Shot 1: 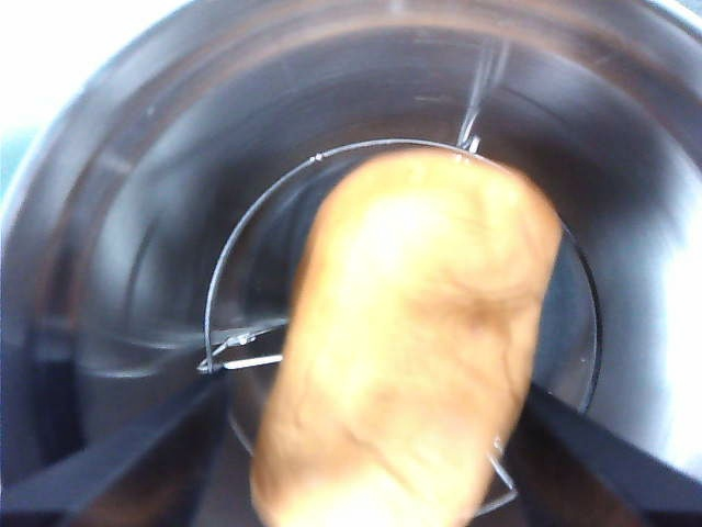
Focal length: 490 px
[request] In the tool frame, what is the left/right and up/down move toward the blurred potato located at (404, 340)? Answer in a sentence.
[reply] Aligning the claw with the blurred potato located at (404, 340) in the gripper frame takes 0.7 centimeters right and 2.6 centimeters up.
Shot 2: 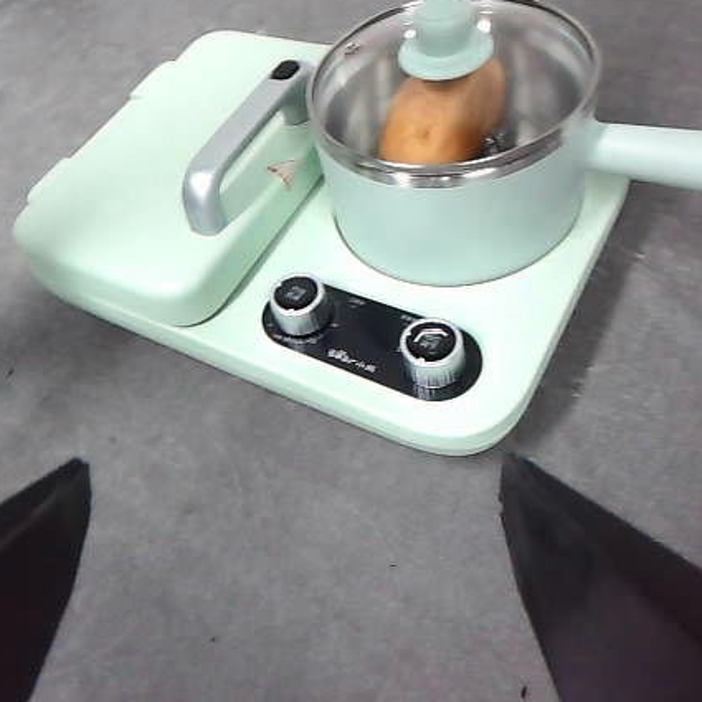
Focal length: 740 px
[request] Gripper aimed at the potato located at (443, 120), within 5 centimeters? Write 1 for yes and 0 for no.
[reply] 0
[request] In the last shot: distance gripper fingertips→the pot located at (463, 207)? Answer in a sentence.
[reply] The pot located at (463, 207) lies roughly 28.5 centimeters from the fingertips.
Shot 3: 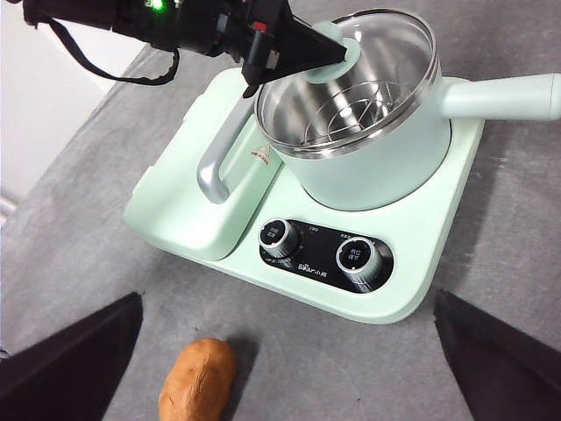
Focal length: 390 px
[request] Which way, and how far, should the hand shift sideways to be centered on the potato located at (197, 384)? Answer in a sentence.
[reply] The sideways correction needed to align the end effector with the potato located at (197, 384) is 7.9 centimeters left.
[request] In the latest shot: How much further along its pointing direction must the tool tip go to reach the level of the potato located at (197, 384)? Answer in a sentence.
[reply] The potato located at (197, 384) lies ahead of the gripper tips, along the gripper axis, by 16.4 centimeters.
